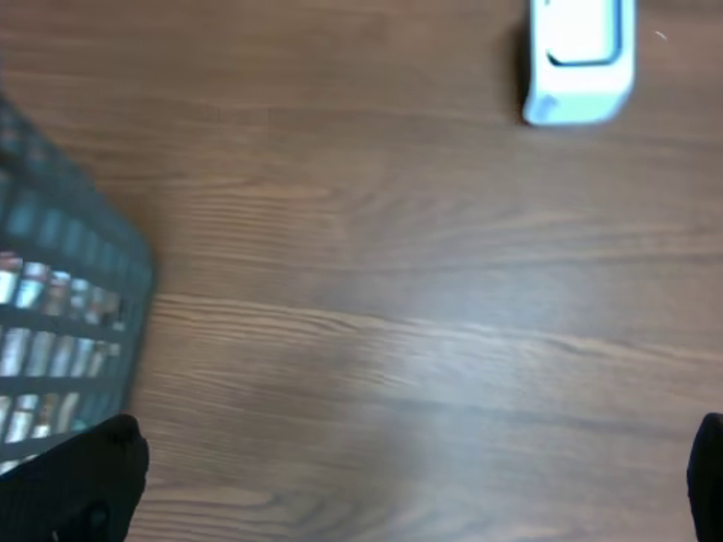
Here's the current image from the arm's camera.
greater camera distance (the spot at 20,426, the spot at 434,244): spot at 434,244
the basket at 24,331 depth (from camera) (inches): 11
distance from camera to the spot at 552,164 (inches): 19
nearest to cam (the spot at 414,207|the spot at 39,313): spot at 39,313
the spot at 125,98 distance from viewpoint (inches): 21
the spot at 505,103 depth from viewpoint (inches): 20
